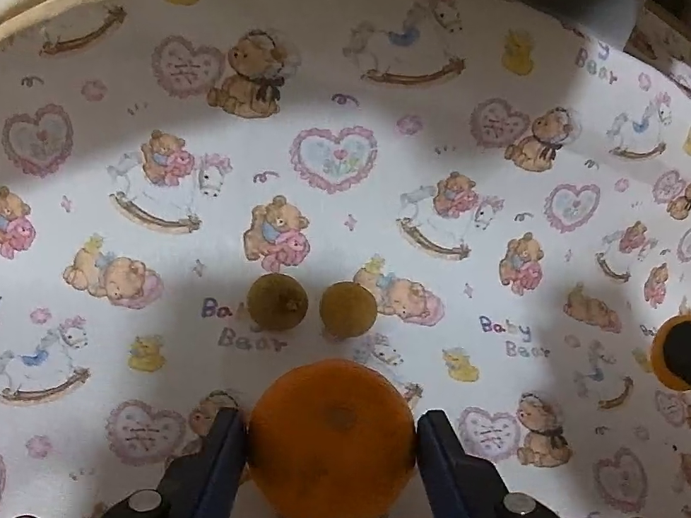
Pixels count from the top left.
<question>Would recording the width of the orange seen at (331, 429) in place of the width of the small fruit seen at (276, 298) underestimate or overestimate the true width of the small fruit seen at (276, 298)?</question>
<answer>overestimate</answer>
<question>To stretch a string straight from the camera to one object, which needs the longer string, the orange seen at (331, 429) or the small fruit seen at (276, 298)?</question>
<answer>the small fruit</answer>
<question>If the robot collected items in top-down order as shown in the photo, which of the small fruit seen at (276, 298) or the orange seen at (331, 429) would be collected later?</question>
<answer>the orange</answer>
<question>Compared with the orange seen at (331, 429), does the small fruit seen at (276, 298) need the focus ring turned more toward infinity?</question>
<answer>yes</answer>
